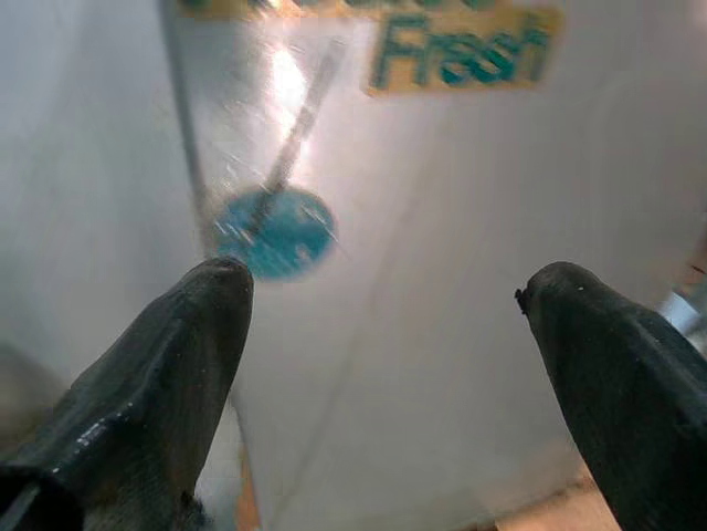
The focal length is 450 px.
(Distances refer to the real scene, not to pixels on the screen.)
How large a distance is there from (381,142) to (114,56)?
0.16m

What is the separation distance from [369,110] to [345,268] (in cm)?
11.6

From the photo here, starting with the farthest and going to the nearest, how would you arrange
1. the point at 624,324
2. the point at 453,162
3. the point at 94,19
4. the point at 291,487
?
the point at 291,487, the point at 453,162, the point at 94,19, the point at 624,324

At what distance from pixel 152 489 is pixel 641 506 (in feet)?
0.23

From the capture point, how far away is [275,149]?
27.7 cm

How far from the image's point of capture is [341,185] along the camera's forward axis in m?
0.30

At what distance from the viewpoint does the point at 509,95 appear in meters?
0.30

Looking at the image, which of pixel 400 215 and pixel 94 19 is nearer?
pixel 94 19

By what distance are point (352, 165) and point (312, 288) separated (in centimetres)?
9.8

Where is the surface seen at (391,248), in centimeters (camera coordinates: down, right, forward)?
(-1.0, 2.9, 33.7)

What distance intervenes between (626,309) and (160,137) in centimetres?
25.7

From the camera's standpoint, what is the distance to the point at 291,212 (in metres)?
0.30

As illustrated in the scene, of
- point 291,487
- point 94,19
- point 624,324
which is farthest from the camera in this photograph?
point 291,487

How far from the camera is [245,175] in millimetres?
282

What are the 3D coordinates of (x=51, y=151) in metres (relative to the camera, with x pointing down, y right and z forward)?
(-0.063, -0.171, 0.254)

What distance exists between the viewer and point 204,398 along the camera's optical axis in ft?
0.25

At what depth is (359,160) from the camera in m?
0.29

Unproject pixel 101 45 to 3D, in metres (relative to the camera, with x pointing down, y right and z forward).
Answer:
(-0.111, -0.130, 0.232)

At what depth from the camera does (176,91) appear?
0.25 m

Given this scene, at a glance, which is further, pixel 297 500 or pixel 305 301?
pixel 297 500

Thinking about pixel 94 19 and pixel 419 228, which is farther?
pixel 419 228

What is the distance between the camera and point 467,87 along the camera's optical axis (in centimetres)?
28.6

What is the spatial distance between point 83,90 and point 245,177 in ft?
0.32
